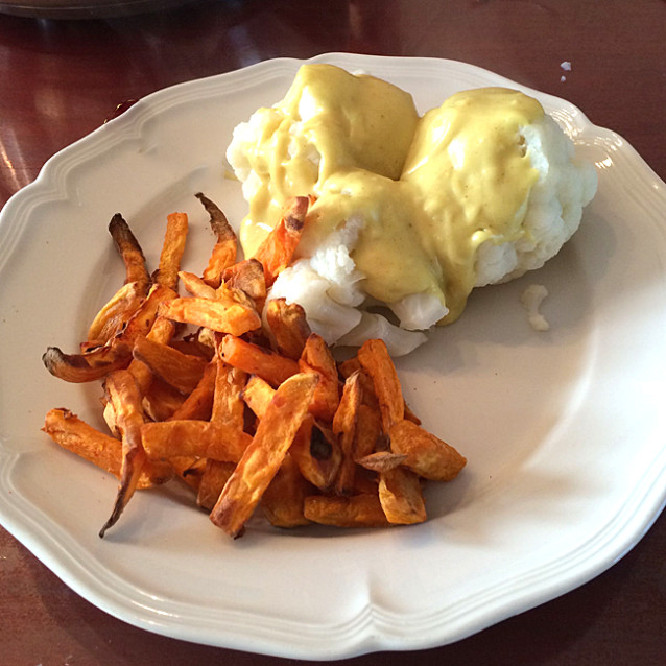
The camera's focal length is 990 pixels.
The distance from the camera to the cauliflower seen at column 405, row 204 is 45.0 centimeters.
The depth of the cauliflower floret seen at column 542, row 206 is 45.1 centimeters.
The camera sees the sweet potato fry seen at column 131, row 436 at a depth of 37.9 centimeters.
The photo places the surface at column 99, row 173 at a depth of 51.8 centimeters.
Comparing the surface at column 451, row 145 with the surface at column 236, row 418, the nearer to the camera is the surface at column 236, row 418.
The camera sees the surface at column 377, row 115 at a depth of 47.3 centimeters.
